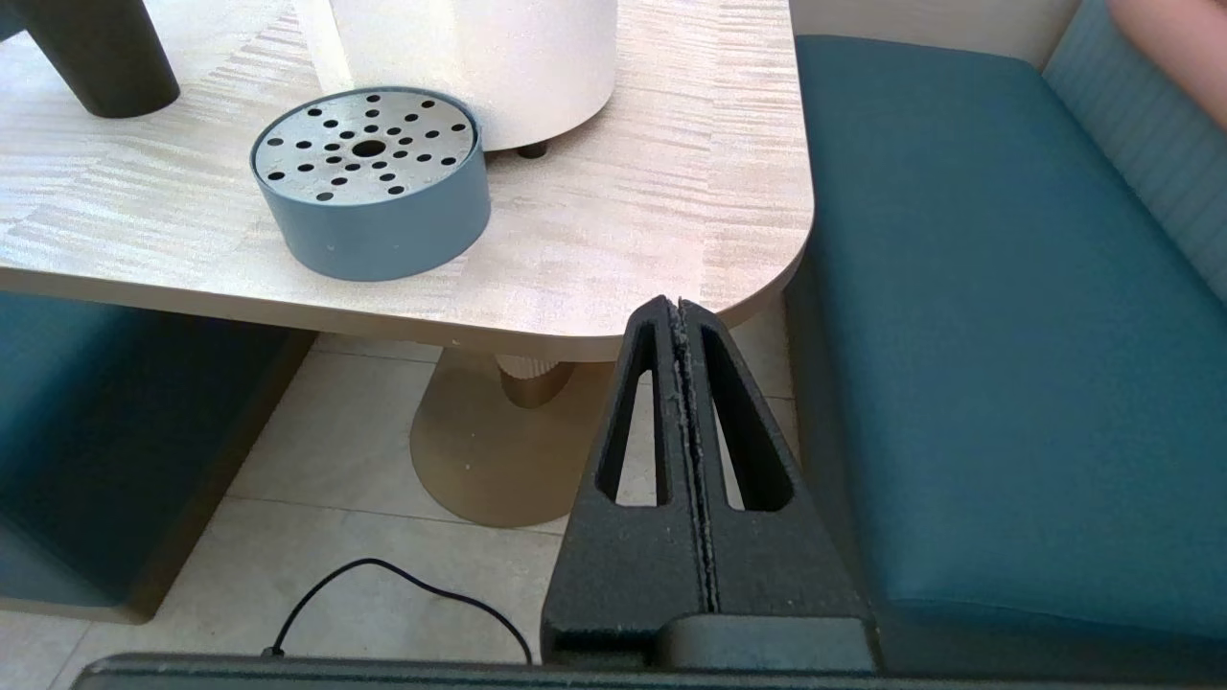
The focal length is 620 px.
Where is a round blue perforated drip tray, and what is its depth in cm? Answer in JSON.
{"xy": [368, 161], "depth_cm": 32.8}
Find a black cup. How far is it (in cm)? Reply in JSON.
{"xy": [96, 36], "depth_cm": 39.5}
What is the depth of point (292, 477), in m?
1.053
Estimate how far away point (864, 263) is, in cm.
82.0
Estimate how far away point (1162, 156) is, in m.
0.941
